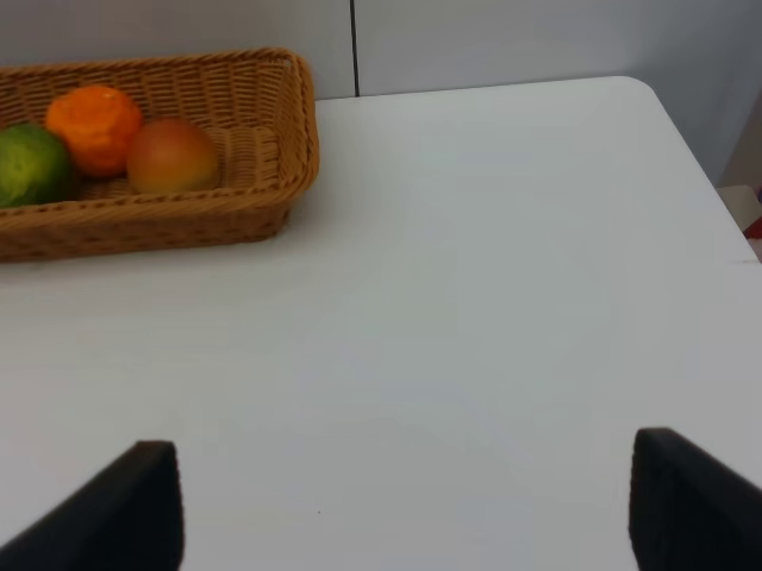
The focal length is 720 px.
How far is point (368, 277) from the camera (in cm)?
52.5
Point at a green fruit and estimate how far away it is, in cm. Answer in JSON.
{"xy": [30, 167], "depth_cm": 51.6}
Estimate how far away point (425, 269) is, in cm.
52.9
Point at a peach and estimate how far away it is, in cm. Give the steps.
Location: (173, 156)
Opposite edges: (127, 156), (218, 156)
Span in the image = 218 - 127 = 91 px
Real span: about 6.6 cm
Distance from the camera = focal length * real span / span in the image = 720 * 6.6 / 91 = 52.2 cm
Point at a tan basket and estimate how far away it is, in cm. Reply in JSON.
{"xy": [180, 214], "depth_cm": 48.6}
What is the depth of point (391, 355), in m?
0.48
